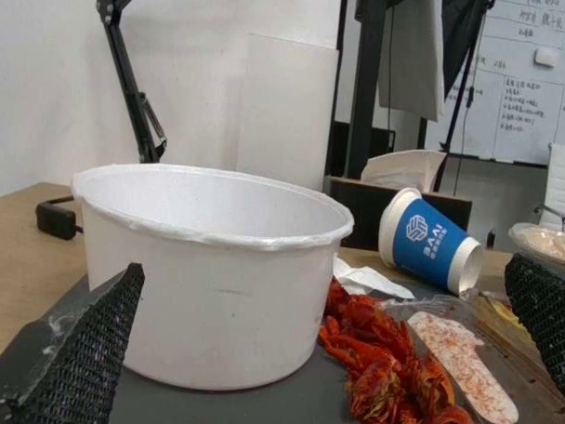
Tell me if point (505, 155) is nearer to the camera than 400 centimetres. Reply YES or NO.
YES

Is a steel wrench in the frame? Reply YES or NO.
NO

How far does point (244, 83) sit from point (270, 64) (centimetres)? Round it. Spell it out.
five centimetres

Give the pixel coordinates of a tipped blue paper cup.
(429, 242)

